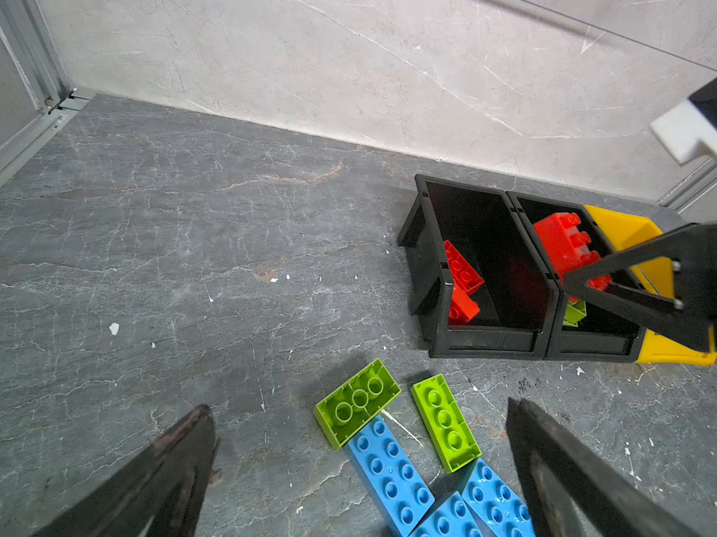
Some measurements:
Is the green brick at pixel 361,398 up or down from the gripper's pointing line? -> Down
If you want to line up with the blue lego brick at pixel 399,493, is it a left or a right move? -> Right
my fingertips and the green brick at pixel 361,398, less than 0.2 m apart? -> Yes
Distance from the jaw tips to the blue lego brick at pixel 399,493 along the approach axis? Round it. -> About 2 in
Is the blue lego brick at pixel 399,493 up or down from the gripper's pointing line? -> Down
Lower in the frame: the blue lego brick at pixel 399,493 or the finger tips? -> The blue lego brick at pixel 399,493
